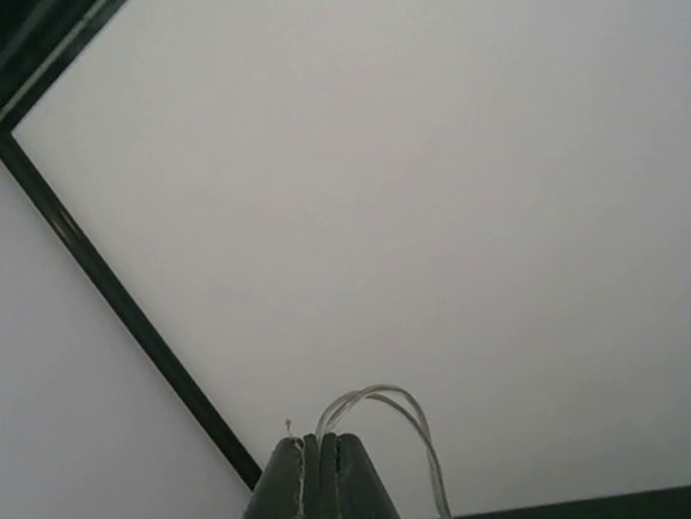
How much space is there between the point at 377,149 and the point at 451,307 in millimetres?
236

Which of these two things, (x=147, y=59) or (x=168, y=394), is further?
(x=168, y=394)

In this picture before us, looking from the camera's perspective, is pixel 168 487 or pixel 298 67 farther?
pixel 168 487

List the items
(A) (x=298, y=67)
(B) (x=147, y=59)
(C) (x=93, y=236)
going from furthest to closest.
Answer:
1. (C) (x=93, y=236)
2. (B) (x=147, y=59)
3. (A) (x=298, y=67)

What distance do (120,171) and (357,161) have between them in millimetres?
394

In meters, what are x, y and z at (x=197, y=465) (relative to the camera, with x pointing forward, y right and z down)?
(1.087, -0.269, 0.375)

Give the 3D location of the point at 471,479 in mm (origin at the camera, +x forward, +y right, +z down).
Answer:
(963, 196, 344)

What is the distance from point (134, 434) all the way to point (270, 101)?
615mm

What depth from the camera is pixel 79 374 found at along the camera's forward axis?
3.174 feet

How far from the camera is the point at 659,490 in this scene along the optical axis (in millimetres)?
841

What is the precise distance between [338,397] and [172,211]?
0.396m

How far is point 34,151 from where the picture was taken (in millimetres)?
965

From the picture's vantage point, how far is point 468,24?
64.5cm

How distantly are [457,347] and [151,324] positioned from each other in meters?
0.546

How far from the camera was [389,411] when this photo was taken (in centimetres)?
95.5

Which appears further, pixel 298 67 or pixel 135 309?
pixel 135 309

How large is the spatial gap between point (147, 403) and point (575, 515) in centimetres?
70.5

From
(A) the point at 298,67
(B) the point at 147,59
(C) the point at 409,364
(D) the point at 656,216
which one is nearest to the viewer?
(D) the point at 656,216

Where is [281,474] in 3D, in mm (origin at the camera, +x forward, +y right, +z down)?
(77, -8, 27)

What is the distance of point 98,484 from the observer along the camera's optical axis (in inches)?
36.57

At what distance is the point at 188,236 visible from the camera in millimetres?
931

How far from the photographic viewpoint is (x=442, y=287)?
2.673ft

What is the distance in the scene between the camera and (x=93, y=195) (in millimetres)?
964
